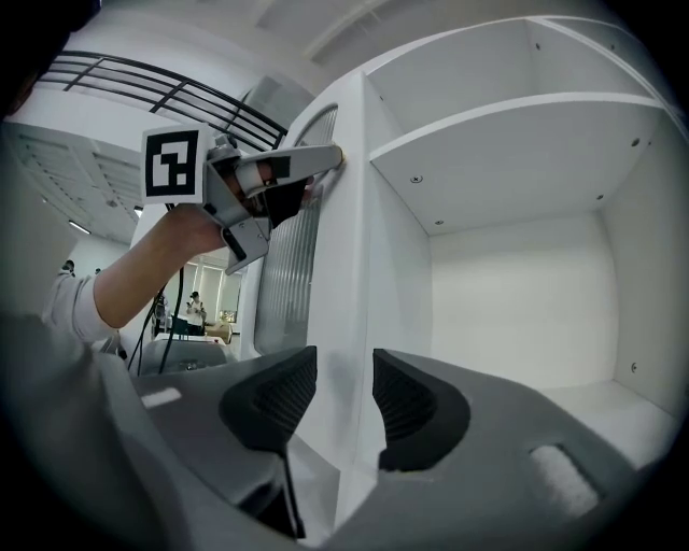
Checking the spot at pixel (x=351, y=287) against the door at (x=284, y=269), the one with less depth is the spot at pixel (x=351, y=287).
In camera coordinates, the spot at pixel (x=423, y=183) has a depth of seven inches.
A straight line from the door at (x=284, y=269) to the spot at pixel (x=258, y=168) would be five inches long.
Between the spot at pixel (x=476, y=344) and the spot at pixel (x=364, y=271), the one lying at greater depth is the spot at pixel (x=476, y=344).
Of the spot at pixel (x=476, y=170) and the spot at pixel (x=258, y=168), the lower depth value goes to the spot at pixel (x=258, y=168).
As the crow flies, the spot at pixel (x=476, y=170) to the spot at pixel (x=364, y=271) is seven inches.
